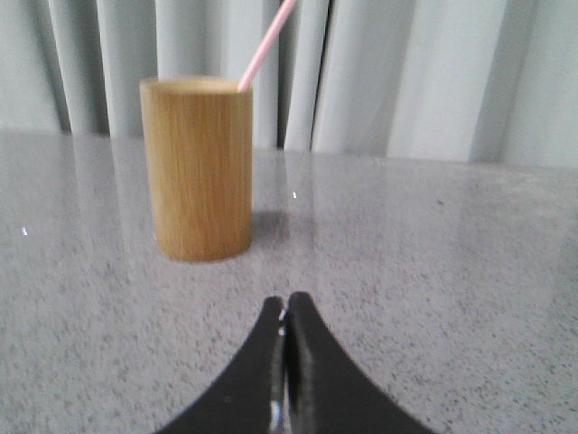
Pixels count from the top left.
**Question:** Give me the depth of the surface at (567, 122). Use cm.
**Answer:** About 63.7cm.

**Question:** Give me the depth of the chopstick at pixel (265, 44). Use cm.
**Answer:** About 33.5cm.

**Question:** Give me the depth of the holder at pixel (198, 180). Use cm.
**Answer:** About 32.0cm.

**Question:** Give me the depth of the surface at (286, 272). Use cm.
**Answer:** About 33.7cm.

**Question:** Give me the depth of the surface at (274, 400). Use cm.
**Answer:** About 6.9cm.

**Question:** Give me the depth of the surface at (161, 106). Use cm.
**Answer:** About 30.5cm.

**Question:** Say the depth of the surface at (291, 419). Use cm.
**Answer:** About 9.5cm.

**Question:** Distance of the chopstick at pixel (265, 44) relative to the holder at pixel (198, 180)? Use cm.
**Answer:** About 11.4cm.

